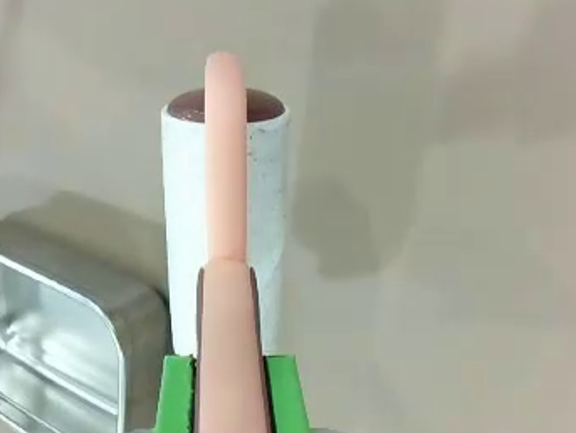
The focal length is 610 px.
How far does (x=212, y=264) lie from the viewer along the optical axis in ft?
0.551

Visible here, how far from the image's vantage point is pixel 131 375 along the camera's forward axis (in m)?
0.304

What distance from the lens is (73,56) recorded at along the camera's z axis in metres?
0.334

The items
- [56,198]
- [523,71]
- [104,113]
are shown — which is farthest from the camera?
[56,198]

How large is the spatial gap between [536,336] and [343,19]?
16.8 cm

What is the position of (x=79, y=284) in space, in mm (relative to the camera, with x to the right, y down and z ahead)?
(-112, 37, 314)

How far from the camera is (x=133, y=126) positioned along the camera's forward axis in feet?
1.074

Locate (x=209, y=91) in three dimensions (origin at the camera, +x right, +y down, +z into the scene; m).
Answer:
(-0.022, -0.035, 0.168)

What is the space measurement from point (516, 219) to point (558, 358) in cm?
6.8

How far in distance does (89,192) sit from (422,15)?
217mm

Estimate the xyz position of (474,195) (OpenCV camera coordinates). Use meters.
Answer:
(0.082, -0.009, 0.258)

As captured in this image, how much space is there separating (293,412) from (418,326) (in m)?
0.174

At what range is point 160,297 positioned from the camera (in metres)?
0.344

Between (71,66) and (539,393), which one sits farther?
(71,66)

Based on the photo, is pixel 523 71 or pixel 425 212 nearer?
pixel 523 71

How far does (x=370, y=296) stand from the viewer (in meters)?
0.291

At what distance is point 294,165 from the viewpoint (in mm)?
291

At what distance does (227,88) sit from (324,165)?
0.405ft

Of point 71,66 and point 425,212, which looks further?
point 71,66

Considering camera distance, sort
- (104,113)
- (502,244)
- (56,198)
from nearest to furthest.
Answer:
(502,244)
(104,113)
(56,198)

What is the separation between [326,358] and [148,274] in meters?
0.115

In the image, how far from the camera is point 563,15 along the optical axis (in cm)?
22.4

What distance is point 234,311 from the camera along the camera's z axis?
0.151 meters
